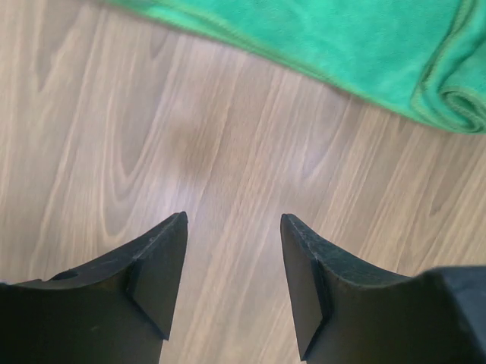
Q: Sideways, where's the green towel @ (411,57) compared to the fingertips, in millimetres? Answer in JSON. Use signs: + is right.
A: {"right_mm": 142}
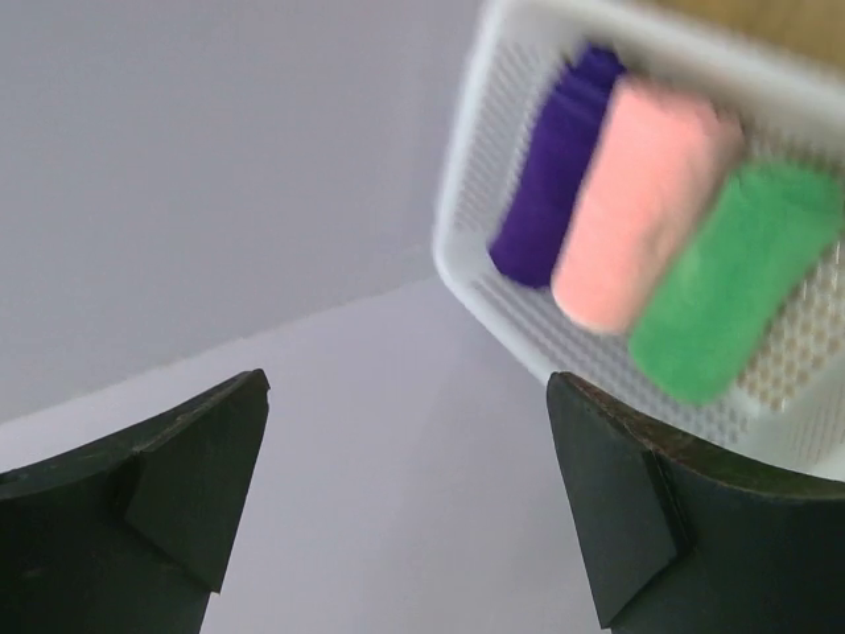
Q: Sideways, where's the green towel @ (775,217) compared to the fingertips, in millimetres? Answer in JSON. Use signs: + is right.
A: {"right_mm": 204}
